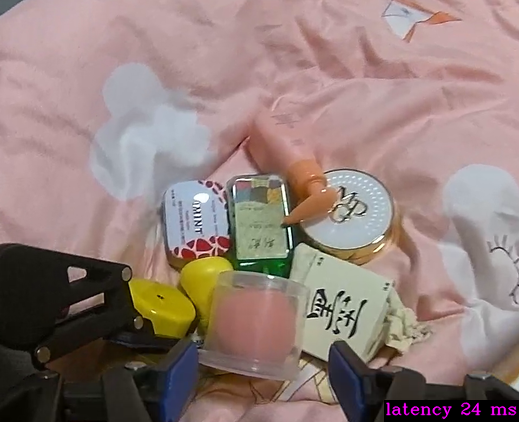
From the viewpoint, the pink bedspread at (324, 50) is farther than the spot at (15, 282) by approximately 24 centimeters.
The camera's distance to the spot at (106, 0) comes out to 29 centimeters.
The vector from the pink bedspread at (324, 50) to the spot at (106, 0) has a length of 21 centimeters.
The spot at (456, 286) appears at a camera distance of 27 centimeters.
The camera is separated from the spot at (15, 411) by 7 centimeters.
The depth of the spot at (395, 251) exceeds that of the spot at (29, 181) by 5 centimeters.
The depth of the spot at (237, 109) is 34 centimeters.
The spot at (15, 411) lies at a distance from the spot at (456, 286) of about 28 centimeters.
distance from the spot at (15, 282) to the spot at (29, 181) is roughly 12 centimeters
